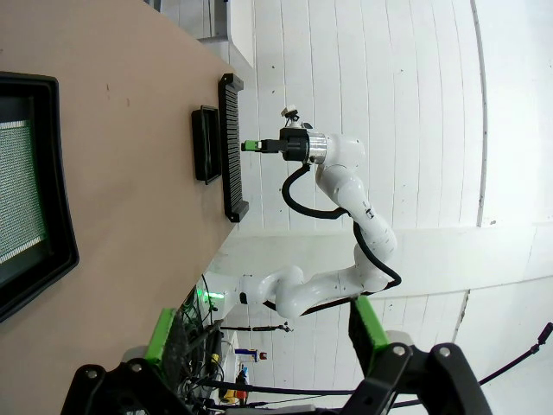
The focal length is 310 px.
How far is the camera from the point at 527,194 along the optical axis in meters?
1.959

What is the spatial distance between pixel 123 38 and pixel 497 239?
2.662 m

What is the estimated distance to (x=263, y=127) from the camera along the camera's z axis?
2.065 metres

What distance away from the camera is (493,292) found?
86.31 inches

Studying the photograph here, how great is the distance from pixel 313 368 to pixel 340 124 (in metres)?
2.043

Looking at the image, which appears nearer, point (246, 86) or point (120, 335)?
point (120, 335)

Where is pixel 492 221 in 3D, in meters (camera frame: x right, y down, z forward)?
(1.696, 0.077, 2.036)

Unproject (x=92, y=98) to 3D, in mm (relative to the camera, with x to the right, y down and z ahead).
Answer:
(-226, -140, 323)

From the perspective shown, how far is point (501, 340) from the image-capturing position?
2307 mm

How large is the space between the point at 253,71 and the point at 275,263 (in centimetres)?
137.2

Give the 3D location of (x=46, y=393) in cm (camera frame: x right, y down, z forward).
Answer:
(-23.1, 18.4, 21.3)

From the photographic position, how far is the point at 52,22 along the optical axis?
224 mm

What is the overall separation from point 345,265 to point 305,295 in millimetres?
1221

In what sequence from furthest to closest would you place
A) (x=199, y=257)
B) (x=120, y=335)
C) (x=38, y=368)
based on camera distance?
(x=199, y=257) → (x=120, y=335) → (x=38, y=368)

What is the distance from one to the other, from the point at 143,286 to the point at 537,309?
11.303ft

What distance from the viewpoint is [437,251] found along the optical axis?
6.939 ft

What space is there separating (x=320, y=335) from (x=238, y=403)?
4.651 ft

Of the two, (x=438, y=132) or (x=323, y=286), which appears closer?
(x=323, y=286)

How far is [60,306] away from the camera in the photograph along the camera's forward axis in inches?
10.47

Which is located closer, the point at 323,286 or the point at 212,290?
the point at 323,286

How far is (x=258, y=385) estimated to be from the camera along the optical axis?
2.622 m

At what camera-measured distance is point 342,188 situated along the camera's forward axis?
760mm

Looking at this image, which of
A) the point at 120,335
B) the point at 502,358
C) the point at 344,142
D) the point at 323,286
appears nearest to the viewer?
the point at 120,335
